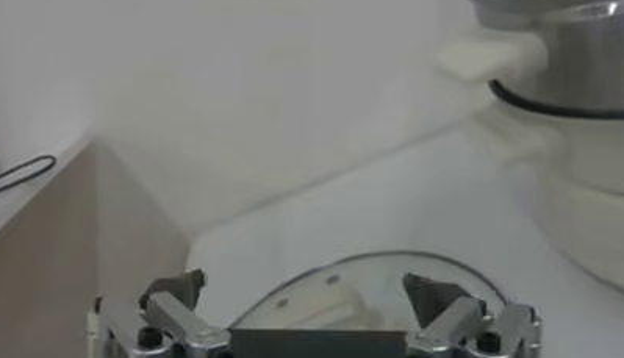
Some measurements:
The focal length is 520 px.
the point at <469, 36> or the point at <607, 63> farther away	the point at <469, 36>
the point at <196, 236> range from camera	75.8 centimeters
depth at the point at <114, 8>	61.8 centimeters
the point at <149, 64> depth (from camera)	64.9 centimeters
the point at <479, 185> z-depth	55.1 centimeters
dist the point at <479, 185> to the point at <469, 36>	24.5 centimeters
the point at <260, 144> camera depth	69.8 centimeters
